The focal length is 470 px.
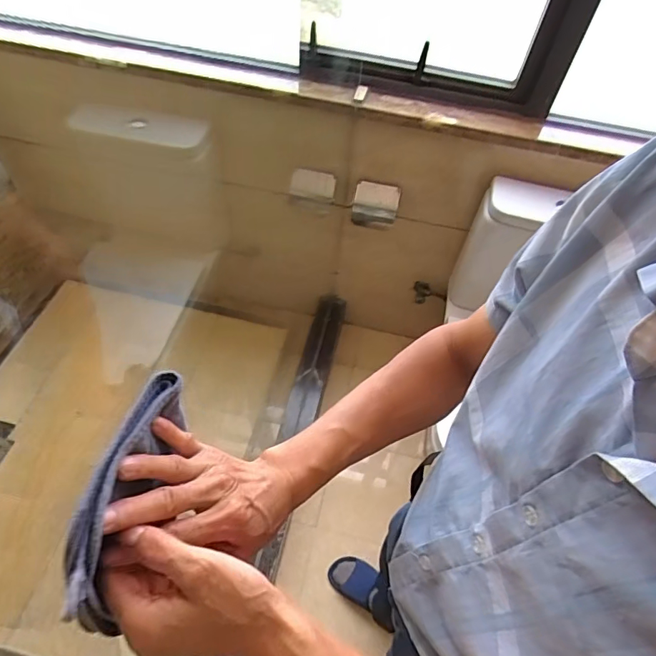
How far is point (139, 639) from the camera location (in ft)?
0.910

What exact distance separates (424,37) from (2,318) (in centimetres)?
171.0

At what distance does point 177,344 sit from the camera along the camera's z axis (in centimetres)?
163.1

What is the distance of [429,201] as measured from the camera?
138.3cm

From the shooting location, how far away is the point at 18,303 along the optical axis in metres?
1.799

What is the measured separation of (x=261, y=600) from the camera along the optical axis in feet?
0.966

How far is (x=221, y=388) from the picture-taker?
172.2 centimetres

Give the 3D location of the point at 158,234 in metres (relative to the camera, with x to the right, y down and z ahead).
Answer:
(-0.590, -0.328, 1.633)

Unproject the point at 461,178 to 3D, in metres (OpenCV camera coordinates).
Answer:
(0.387, -0.433, 1.351)

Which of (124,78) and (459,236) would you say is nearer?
(124,78)

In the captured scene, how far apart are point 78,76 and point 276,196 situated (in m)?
0.615

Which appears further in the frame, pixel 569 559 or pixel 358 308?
pixel 358 308

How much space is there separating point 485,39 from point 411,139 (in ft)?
0.911

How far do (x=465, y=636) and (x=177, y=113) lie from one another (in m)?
1.327

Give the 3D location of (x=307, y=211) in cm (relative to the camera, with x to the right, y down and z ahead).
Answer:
(-6.2, -35.6, 143.5)

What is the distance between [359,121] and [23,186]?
47.34 inches

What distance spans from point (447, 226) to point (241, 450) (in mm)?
1078

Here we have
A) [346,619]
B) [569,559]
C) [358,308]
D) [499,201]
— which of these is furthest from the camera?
[358,308]

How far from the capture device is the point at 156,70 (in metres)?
1.227

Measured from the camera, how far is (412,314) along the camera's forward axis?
176.1 centimetres

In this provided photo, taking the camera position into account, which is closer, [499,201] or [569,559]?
[569,559]

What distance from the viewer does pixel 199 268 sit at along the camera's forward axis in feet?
5.677

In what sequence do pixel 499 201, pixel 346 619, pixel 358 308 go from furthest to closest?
pixel 358 308, pixel 346 619, pixel 499 201
